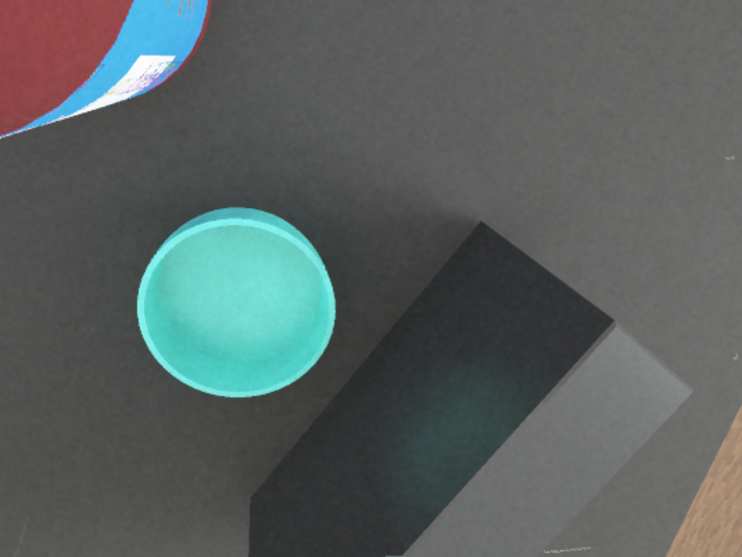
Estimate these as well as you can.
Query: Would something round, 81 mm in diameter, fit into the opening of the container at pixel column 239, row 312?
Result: No
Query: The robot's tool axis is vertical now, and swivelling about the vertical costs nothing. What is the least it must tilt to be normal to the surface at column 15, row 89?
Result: 62°
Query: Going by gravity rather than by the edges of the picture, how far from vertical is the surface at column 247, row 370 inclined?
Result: 5°
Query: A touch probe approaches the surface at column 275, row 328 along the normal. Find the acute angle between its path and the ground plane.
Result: 90°
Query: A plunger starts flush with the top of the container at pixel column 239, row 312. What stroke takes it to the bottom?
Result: 19 mm
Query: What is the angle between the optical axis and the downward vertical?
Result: 20°
